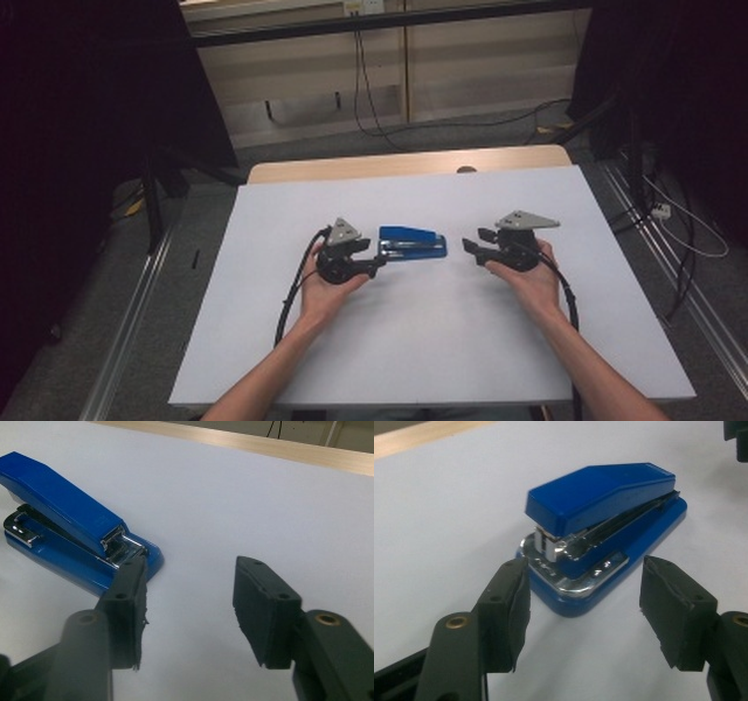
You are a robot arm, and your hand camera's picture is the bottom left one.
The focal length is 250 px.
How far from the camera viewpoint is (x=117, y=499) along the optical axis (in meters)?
0.234

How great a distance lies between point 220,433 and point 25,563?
0.334 meters

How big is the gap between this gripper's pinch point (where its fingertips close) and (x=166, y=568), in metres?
0.062

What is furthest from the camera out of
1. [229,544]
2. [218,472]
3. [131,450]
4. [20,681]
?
[131,450]

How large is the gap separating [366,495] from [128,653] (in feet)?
0.781

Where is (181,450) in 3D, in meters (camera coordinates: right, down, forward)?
(-0.007, -0.131, 0.300)

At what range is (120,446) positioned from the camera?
0.317m

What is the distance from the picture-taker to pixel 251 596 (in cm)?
8.3

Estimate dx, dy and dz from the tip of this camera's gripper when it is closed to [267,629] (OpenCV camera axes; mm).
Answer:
(23, 13, -39)

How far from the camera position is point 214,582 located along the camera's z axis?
16.4cm

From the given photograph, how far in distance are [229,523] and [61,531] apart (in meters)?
0.125

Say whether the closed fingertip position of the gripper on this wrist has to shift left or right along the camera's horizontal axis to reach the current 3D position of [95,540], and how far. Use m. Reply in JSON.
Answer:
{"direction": "left", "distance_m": 0.054}

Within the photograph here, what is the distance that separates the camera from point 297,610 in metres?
0.072

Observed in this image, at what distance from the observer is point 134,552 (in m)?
0.160

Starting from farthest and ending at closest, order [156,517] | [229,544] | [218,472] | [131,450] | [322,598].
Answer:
[131,450], [218,472], [156,517], [229,544], [322,598]

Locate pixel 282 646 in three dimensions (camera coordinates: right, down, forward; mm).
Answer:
(27, 24, 74)

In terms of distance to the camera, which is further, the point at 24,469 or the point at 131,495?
the point at 131,495

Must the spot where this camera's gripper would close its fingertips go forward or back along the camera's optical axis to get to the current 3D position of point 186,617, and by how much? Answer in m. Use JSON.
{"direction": "forward", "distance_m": 0.034}

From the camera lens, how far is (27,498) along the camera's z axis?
0.159m

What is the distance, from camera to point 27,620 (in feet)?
0.482

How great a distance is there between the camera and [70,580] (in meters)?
0.167

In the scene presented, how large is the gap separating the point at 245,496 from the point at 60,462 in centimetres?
22.5

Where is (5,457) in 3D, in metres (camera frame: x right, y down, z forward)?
(-0.129, -0.074, 0.170)

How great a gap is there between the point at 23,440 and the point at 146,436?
187 mm

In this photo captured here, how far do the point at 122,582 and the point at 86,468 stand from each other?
0.248m

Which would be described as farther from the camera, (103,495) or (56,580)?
(103,495)

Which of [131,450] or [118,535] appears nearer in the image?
[118,535]
